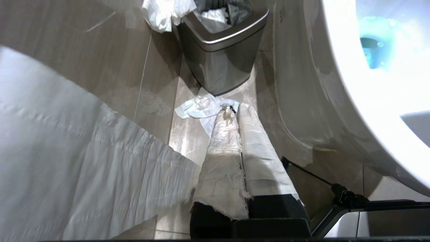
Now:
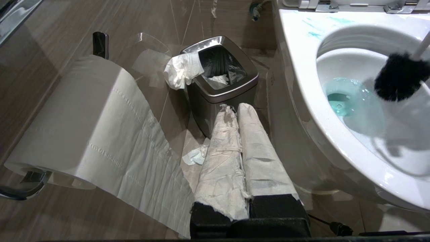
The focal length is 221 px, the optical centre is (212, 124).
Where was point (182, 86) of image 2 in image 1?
[169, 28]
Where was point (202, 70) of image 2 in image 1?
[194, 5]
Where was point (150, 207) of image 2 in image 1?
[128, 220]
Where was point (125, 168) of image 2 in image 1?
[65, 216]
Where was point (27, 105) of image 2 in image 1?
out of view
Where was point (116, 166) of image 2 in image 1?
[40, 232]
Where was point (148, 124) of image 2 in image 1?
[105, 124]
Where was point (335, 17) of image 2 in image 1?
out of view
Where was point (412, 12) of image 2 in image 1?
out of view
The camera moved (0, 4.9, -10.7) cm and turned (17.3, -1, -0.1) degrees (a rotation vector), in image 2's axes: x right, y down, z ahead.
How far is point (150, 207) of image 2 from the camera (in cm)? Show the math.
Match in image 1: (128, 220)
Lens distortion: small
With the camera's turn undone = (128, 220) rotated by (-17.3, 1, 0.1) degrees = (115, 313)
Parallax in y = 313 - 207 = 106 px
Pixels from centre = 313 - 124 = 189 px
Depth = (focal length * move down - pixels from centre * move ahead) / parallax = (221 * 4.9 - 189 * (-10.7)) / 106 = (1082.9 - (-2022.3)) / 106 = 3105.2 / 106 = 29.3 cm
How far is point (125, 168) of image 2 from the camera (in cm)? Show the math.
Match in image 1: (65, 216)
Lens distortion: small
With the camera's turn undone = (65, 216) rotated by (-17.3, 1, 0.1) degrees = (41, 306)
Parallax in y = 306 - 168 = 138 px
Pixels from centre = 306 - 124 = 182 px
Depth = (focal length * move down - pixels from centre * move ahead) / parallax = (221 * 4.9 - 182 * (-10.7)) / 138 = (1082.9 - (-1947.4)) / 138 = 3030.3 / 138 = 22.0 cm
